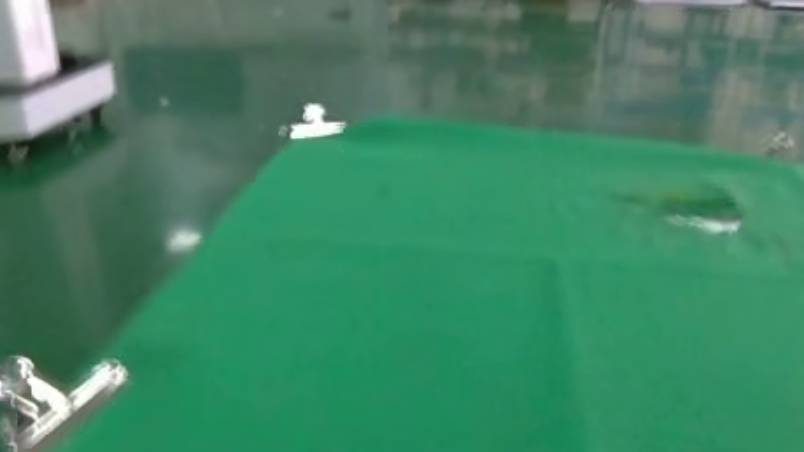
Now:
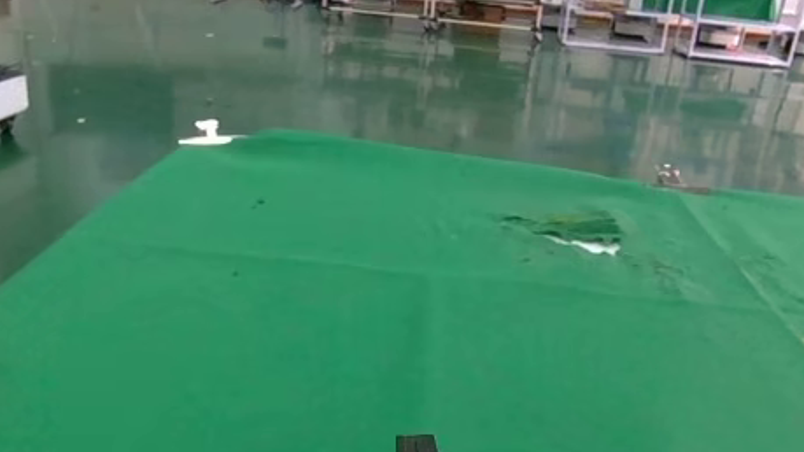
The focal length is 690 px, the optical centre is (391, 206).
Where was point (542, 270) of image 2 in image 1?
[665, 251]
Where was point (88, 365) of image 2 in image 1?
[260, 353]
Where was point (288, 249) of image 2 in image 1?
[417, 237]
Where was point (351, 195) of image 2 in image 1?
[466, 180]
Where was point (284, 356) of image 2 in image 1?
[435, 342]
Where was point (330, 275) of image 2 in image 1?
[462, 262]
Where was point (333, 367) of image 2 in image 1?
[483, 351]
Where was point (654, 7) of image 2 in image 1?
out of view
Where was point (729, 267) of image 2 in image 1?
out of view
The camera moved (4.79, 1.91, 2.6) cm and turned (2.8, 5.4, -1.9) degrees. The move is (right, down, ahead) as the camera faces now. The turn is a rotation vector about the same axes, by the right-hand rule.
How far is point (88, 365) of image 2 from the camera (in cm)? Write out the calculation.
Same point in image 1: (260, 353)
Lens distortion: small
Without the rotation = (260, 353) rotated by (-2.8, -5.4, 1.9) degrees = (184, 387)
Shift in x = 184 - 88 = 96 px
Pixels from centre = 184 - 391 = -207 px
Depth = (focal length · move right - pixels from centre · move ahead) / shift = (690 · 4.79 - (-207) · 2.6) / 96 = (3305.1 - (-538.2)) / 96 = 3843.3 / 96 = 40.0 cm
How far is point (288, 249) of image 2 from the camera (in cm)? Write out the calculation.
Same point in image 1: (417, 237)
Lens distortion: small
Without the rotation = (417, 237) rotated by (-2.8, -5.4, 1.9) degrees = (350, 271)
Shift in x = 350 - 288 = 62 px
Pixels from centre = 350 - 391 = -41 px
Depth = (focal length · move right - pixels from centre · move ahead) / shift = (690 · 4.79 - (-41) · 2.6) / 62 = (3305.1 - (-106.6)) / 62 = 3411.7 / 62 = 55.0 cm
